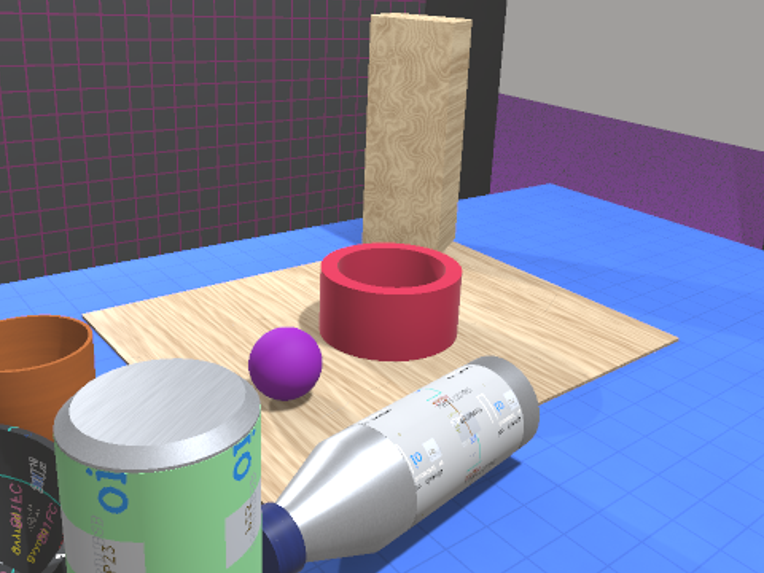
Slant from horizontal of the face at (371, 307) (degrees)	90°
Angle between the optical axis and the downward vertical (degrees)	67°
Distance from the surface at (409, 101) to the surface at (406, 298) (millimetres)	228 millimeters
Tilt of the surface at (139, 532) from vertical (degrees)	0°
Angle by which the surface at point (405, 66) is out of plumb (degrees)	0°
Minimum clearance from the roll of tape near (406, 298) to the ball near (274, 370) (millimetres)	43 millimeters
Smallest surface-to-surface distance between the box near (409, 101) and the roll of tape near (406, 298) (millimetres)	105 millimeters
